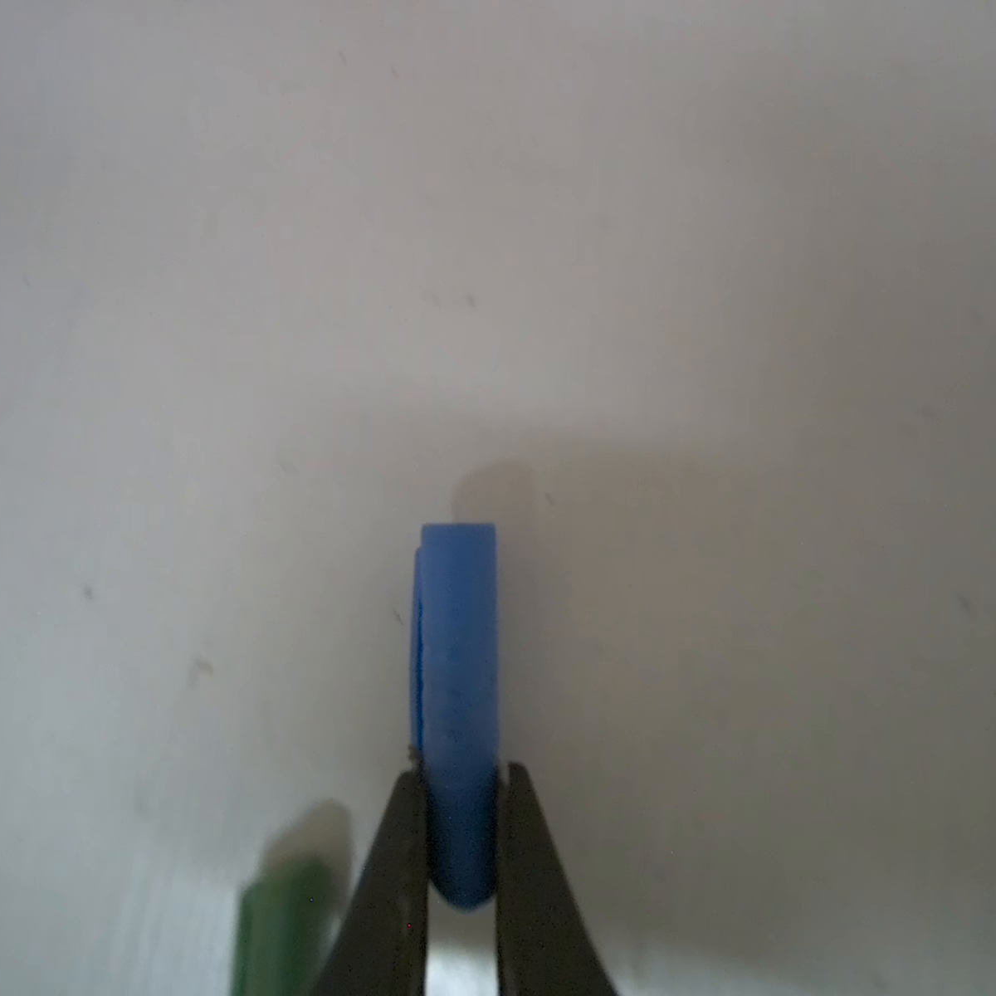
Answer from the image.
**Question:** If a scanner bar swept this photo starting at its right side, which would it pass over later, the green cap @ (x=284, y=914) or the blue cap @ (x=456, y=673)?
**Answer:** The green cap.

**Question:** If a card slides sideways across the lens and the green cap @ (x=284, y=914) is still visible after the blue cap @ (x=456, y=673) is hidden, which side did the card come from, left or right?
**Answer:** Right.

**Question:** Which of the blue cap @ (x=456, y=673) or the green cap @ (x=284, y=914) sits with a smaller gap to the image's upper border?
**Answer:** The blue cap.

